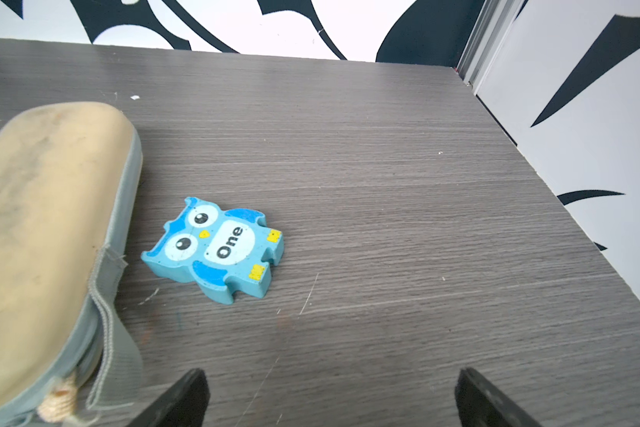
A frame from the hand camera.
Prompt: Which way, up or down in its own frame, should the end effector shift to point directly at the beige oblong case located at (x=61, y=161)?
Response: Up.

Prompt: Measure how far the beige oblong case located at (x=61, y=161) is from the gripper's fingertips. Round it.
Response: About 7 inches.

